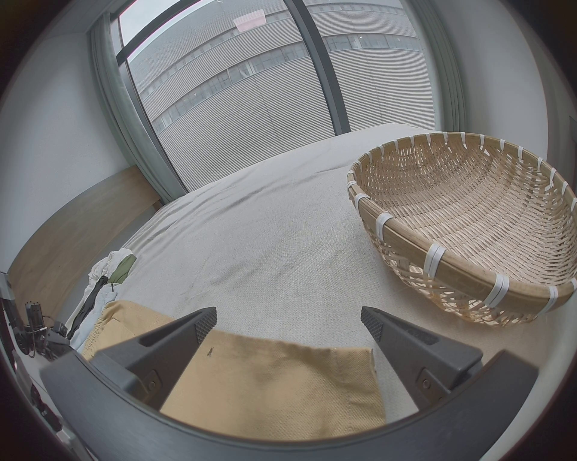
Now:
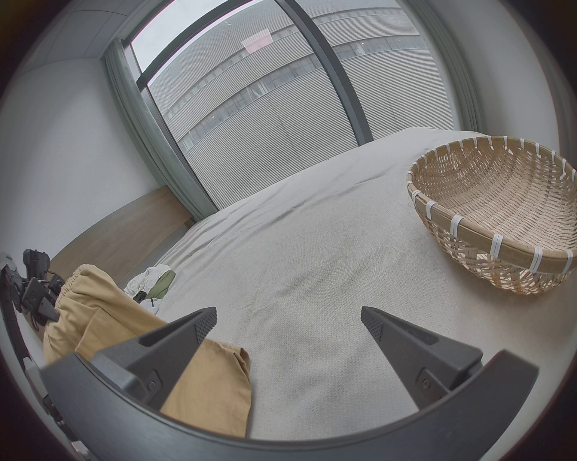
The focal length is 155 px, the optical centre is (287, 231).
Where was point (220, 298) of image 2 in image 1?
[165, 284]
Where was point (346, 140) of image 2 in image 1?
[324, 130]
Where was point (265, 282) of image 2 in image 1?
[205, 270]
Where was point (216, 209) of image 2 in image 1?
[186, 191]
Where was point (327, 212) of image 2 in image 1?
[280, 201]
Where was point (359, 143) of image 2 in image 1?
[336, 133]
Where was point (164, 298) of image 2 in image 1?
[124, 282]
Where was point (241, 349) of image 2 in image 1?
hidden
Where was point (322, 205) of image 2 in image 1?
[278, 193]
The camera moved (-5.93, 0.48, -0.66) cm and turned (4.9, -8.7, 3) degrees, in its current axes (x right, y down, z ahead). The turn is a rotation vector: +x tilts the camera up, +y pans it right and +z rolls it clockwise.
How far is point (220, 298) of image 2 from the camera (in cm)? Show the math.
In image 1: (165, 284)
Lens distortion: too large to triangulate
Depth by eye ≈ 27.5 cm
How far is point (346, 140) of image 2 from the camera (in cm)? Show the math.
In image 1: (324, 130)
Lens distortion: too large to triangulate
Depth by eye ≈ 101.6 cm
